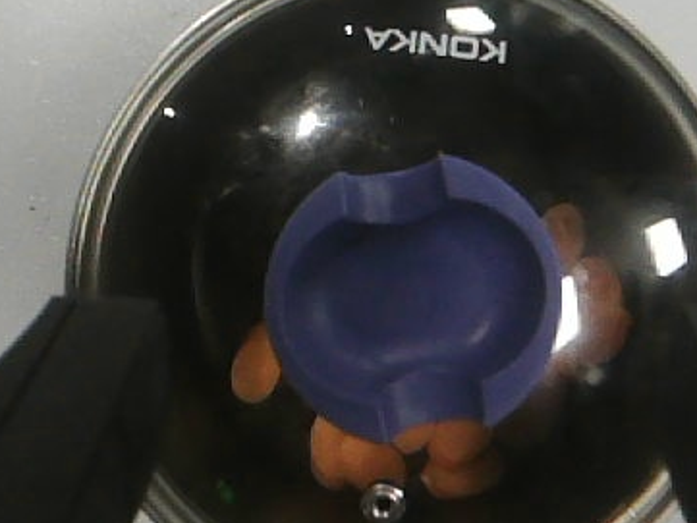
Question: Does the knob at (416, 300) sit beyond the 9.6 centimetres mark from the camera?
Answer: yes

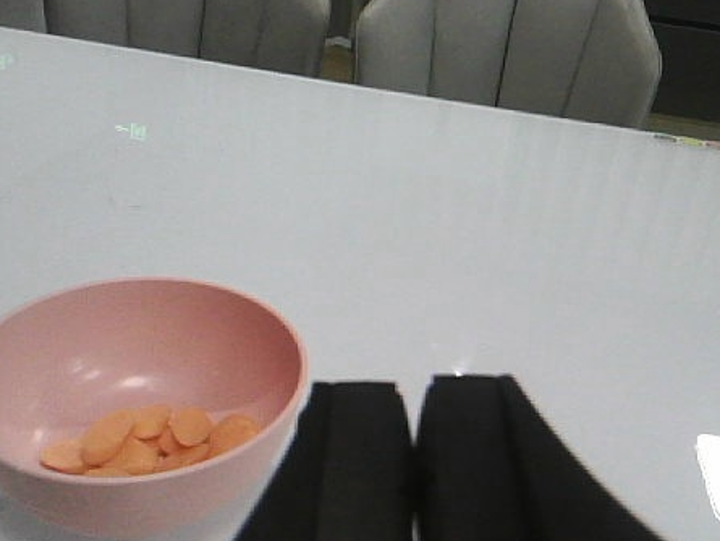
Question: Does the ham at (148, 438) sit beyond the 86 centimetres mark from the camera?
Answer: no

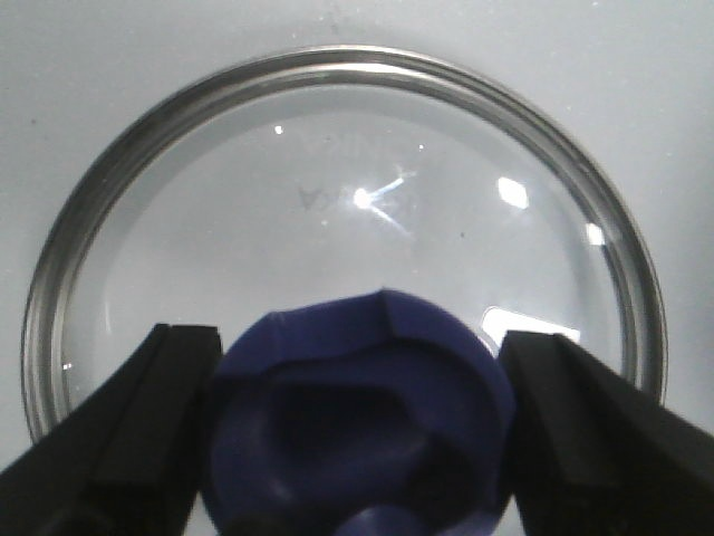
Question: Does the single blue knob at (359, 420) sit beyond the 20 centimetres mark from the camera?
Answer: no

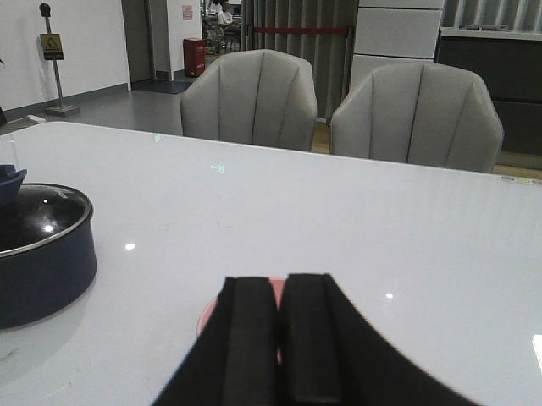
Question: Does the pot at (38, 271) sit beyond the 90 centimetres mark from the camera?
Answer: no

